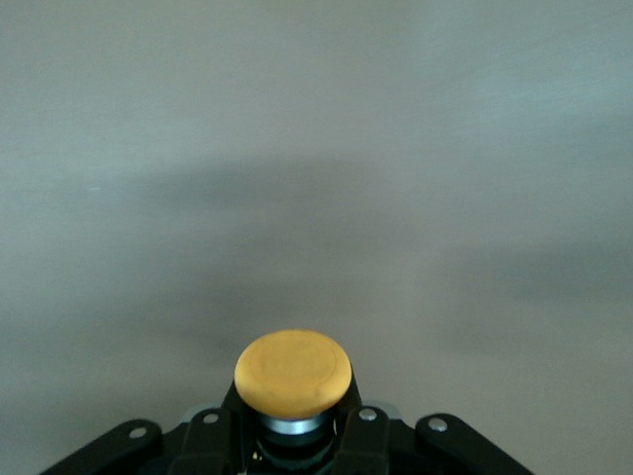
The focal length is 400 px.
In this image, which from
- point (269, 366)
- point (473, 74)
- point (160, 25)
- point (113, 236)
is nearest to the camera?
point (269, 366)

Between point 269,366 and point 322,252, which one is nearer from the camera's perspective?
point 269,366

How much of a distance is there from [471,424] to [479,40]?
268 millimetres

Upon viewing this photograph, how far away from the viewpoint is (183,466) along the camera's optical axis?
89 mm

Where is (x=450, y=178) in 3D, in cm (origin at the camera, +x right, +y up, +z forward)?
(8.9, 3.9, 26.2)

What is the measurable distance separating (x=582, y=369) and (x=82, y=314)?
38.4 cm

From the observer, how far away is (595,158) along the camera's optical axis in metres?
0.245

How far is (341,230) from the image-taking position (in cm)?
28.1

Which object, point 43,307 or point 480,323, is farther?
point 43,307

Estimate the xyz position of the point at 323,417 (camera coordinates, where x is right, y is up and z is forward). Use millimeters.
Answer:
(2, -57, 125)

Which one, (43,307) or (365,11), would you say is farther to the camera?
(43,307)

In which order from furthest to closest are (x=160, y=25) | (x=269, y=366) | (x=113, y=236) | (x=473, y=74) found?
1. (x=113, y=236)
2. (x=160, y=25)
3. (x=473, y=74)
4. (x=269, y=366)

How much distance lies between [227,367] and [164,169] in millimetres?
161

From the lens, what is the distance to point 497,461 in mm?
94

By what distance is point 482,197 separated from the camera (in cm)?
26.1

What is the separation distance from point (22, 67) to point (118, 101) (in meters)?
0.077

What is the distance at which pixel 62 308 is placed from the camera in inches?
12.90

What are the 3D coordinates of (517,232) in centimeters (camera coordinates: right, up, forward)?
(13.4, 0.3, 26.3)

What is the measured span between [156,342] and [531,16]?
0.350 metres

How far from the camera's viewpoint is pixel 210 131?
280 mm

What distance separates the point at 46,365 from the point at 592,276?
1.415 feet

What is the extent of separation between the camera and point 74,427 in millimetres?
352

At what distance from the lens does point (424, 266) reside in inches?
10.92
